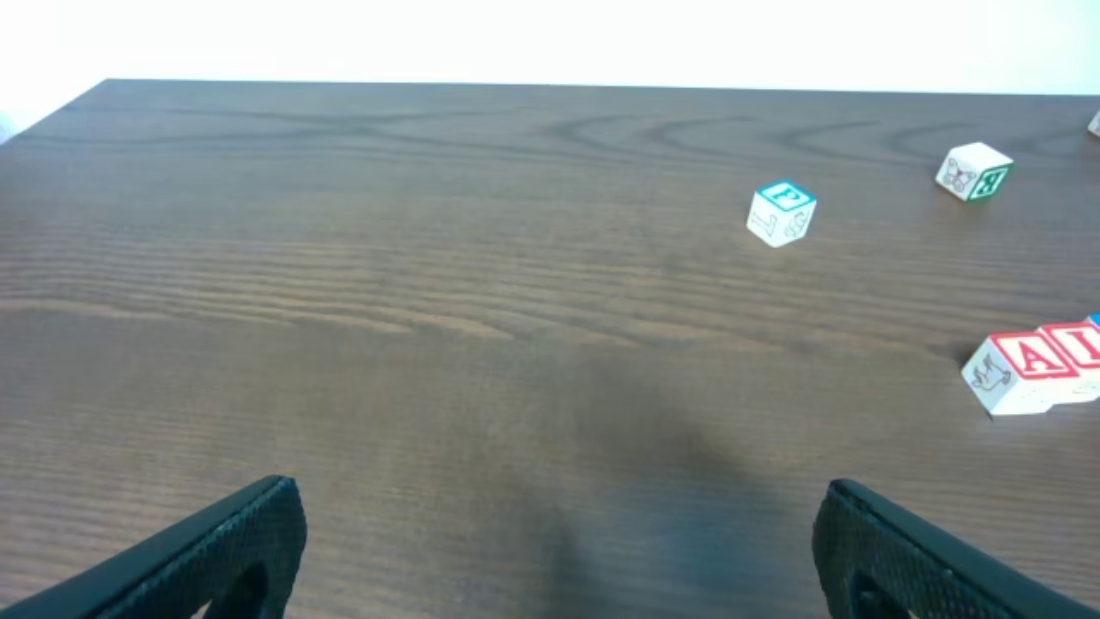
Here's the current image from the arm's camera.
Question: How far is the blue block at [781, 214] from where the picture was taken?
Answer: 36.6 centimetres

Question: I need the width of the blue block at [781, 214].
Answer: 4.3 centimetres

